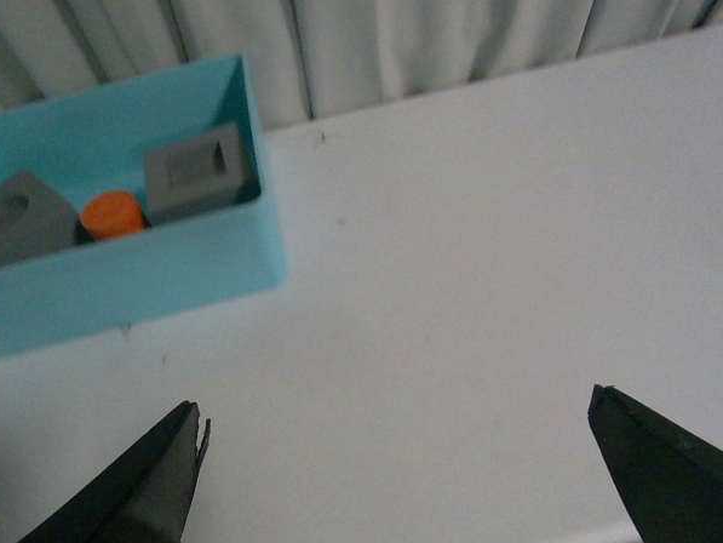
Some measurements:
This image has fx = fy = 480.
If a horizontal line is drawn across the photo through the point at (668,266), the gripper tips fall below it.
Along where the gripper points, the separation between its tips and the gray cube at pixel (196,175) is 33cm.
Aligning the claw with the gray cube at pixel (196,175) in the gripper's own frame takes 13cm to the left and 5cm down.
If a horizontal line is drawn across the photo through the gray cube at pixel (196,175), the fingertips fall below it.
